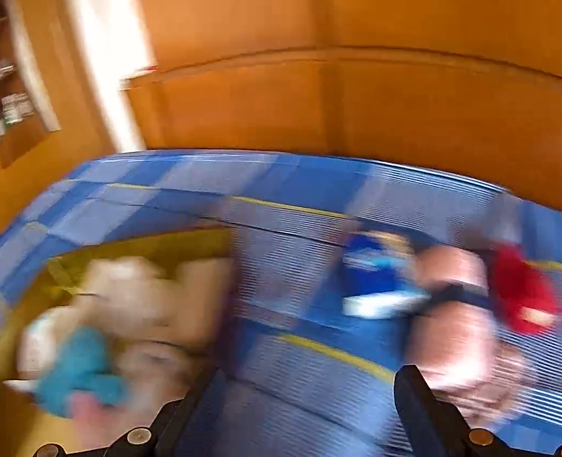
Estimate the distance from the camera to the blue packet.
24.1 cm
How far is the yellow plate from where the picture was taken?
no yellow plate in this image
